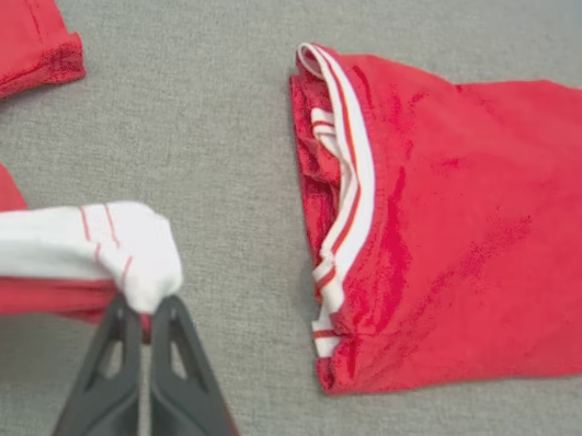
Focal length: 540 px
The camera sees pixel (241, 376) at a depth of 0.229 meters.
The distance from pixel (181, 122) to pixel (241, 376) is 0.141 meters.
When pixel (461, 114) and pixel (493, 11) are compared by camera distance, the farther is pixel (493, 11).
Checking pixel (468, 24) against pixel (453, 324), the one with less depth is pixel (453, 324).
